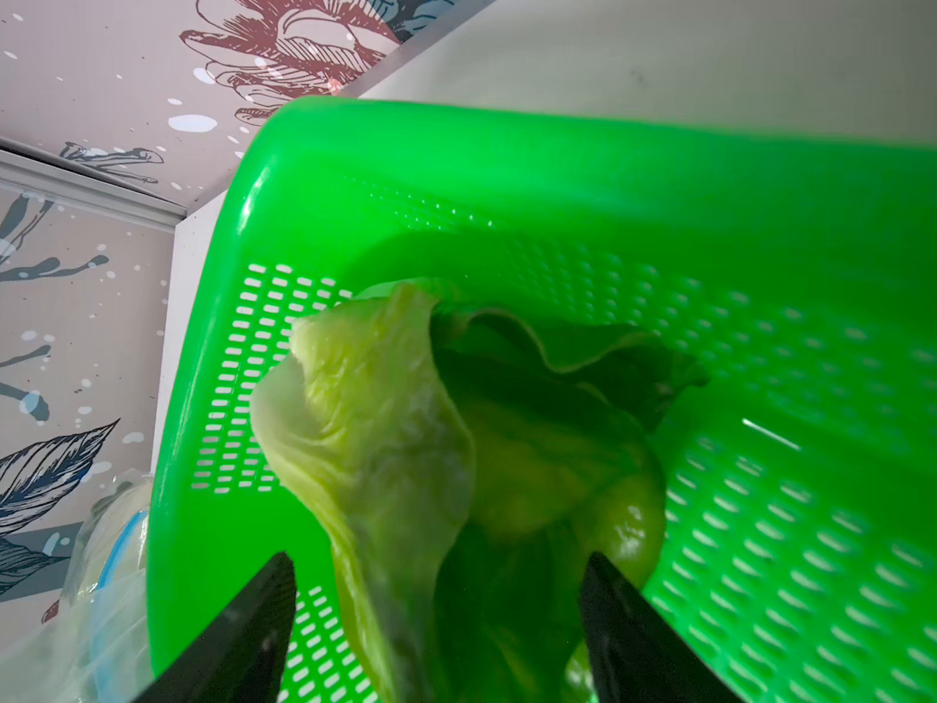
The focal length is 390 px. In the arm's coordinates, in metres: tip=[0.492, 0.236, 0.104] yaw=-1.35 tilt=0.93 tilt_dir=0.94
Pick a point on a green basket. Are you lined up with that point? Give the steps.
Green basket: pixel (801, 259)
Spot straight below the gripper: (578, 516)
Offset right in the image ≈ 0.071 m
Offset up in the image ≈ 0.054 m
Image right, in the arm's axes = (cos(yaw), sin(yaw)) = (cos(-1.35), sin(-1.35)) = (0.219, -0.976)
Image up, in the arm's axes = (-sin(yaw), cos(yaw)) = (0.976, 0.219)
Move = offset right × image right + offset up × image up = 0.071 × (0.219, -0.976) + 0.054 × (0.976, 0.219) = (0.068, -0.057) m
Goal = tip + move = (0.492, 0.236) + (0.068, -0.057) = (0.560, 0.179) m
Length of the move = √(0.068² + (-0.057)²) = 0.089 m
Lined up (within 0.02 m)? 0.089 ≥ 0.02, so no
